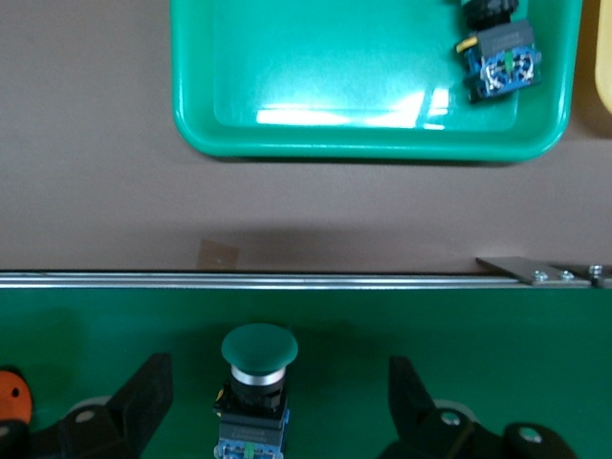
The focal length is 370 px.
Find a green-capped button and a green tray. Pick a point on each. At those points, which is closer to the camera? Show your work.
Green-capped button: at (256, 377), depth ~ 17.9 cm
Green tray: at (363, 133), depth ~ 25.1 cm
Depths: 17.9 < 25.1
Closer to the camera: green-capped button
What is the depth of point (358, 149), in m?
0.238
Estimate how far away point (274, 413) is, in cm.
18.4
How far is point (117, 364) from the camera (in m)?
0.211
